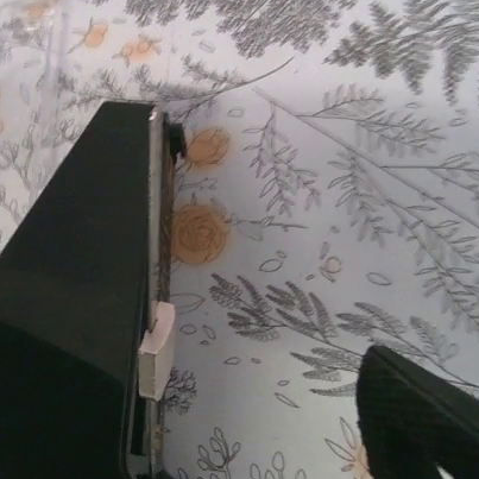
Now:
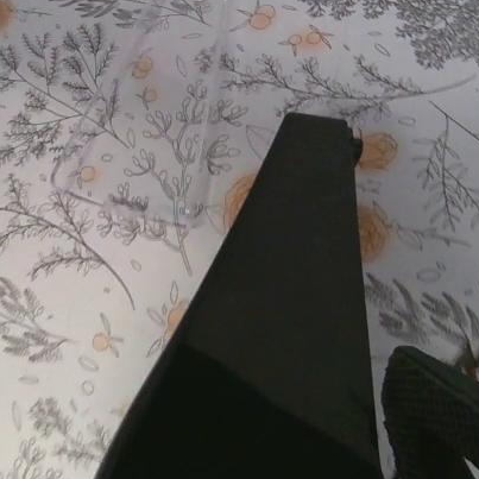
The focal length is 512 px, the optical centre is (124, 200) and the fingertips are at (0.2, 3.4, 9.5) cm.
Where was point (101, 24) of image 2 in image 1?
out of view
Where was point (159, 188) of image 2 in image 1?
[10, 219]
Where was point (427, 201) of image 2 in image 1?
[261, 189]
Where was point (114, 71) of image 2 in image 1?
out of view
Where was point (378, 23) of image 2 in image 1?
[200, 22]
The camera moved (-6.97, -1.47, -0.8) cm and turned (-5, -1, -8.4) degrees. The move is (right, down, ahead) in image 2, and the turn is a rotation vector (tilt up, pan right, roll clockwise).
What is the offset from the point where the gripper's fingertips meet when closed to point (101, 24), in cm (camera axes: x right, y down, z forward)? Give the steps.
Match in image 1: out of view, so can't triangulate
Depth ≈ 30.6 cm
Right of the camera = (x - centre x) × depth / focal length = (101 - 124) × 30.6 / 512 = -1.4 cm
Down from the camera = (y - centre y) × depth / focal length = (24 - 200) × 30.6 / 512 = -10.5 cm
From the fingertips = (right, down, depth) - fingertips = (-1.4, -10.5, 30.6) - (0.2, 3.4, 9.5) = (-1.6, -13.9, 21.1) cm
Is that point where the fingertips would close? no
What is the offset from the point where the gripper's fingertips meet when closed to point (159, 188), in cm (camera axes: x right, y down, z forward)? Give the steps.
Match in image 1: (10, 219)
Lens distortion: small
Without the rotation = (10, 219) rotated by (5, 1, 8.4) degrees = (21, 158)
Shift in x = 21 - 159 = -138 px
Pixels from centre = 21 - 124 = -103 px
Depth = (focal length × move right - pixels from centre × move ahead) / shift = (512 × (-6.97) - (-103) × (-0.8)) / (-138) = (-3568.64 - 82.4) / (-138) = -3651.04 / (-138) = 26.5 cm
Right of the camera = (x - centre x) × depth / focal length = (159 - 124) × 26.5 / 512 = 1.8 cm
Down from the camera = (y - centre y) × depth / focal length = (188 - 200) × 26.5 / 512 = -0.6 cm
From the fingertips = (right, down, depth) - fingertips = (1.8, -0.6, 26.5) - (0.2, 3.4, 9.5) = (1.6, -4.0, 17.0) cm
Is that point where the fingertips would close? no
